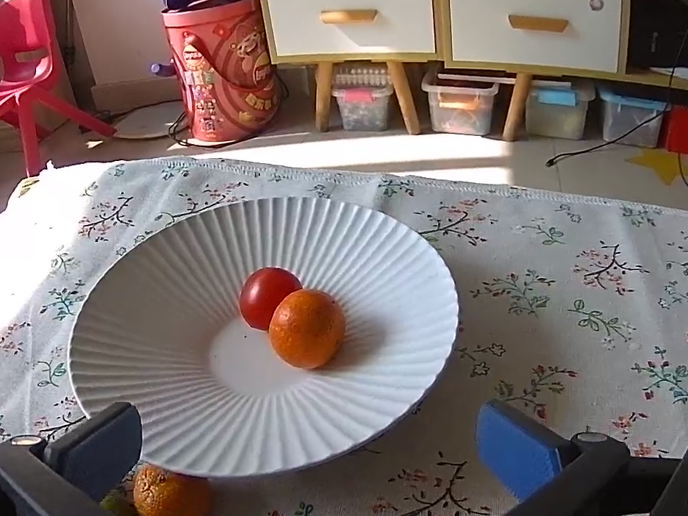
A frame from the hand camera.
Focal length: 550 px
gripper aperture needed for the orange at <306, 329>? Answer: 3.7 cm, roughly.
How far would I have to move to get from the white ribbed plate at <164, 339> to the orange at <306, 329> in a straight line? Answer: About 9.1 cm apart.
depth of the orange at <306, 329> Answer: Looks like 27.5 cm.
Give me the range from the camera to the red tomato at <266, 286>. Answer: It's about 31.0 cm away.
